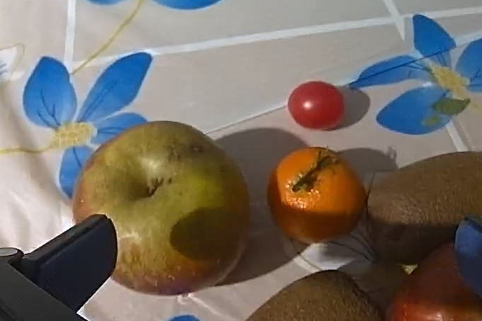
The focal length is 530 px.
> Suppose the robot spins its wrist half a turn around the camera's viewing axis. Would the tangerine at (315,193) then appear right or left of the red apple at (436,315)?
Right.
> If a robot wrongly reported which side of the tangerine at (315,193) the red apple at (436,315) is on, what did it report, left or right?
Left.
